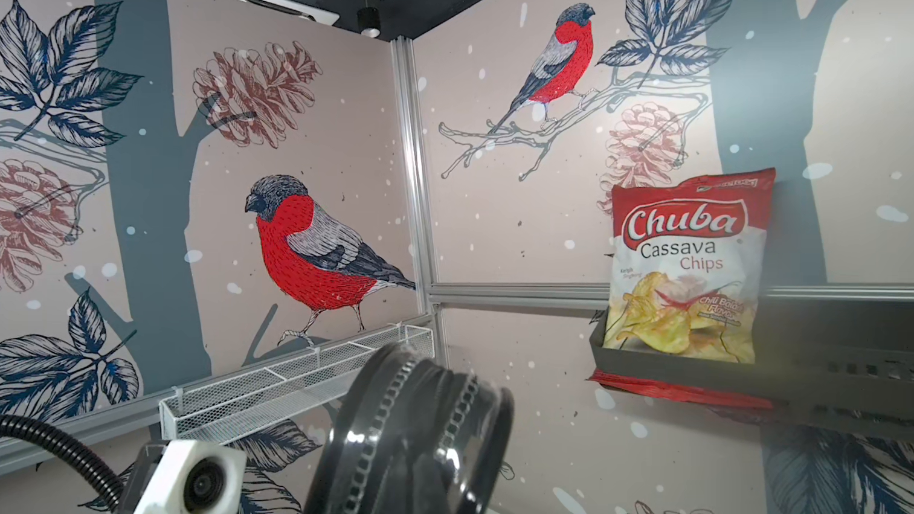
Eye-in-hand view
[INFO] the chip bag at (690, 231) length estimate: 22.1 cm.
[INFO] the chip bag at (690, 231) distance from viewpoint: 49.6 cm.
